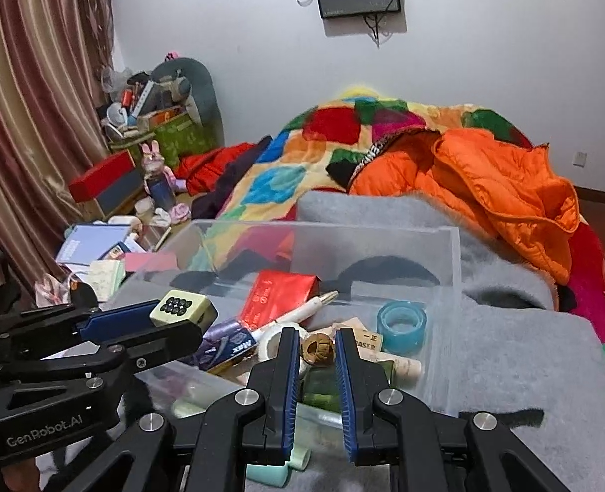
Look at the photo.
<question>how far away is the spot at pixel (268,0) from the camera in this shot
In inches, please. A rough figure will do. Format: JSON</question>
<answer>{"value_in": 50}</answer>
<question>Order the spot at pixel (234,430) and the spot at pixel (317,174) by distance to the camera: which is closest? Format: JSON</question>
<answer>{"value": "spot at pixel (234,430)"}</answer>
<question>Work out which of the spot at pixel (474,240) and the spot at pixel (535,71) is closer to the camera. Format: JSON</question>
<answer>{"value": "spot at pixel (474,240)"}</answer>
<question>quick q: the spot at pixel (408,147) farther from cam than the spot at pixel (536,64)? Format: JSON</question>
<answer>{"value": false}</answer>
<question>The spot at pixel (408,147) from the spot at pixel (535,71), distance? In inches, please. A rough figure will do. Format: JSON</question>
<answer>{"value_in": 54}</answer>
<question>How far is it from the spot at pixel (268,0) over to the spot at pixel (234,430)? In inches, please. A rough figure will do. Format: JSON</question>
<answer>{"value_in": 73}</answer>
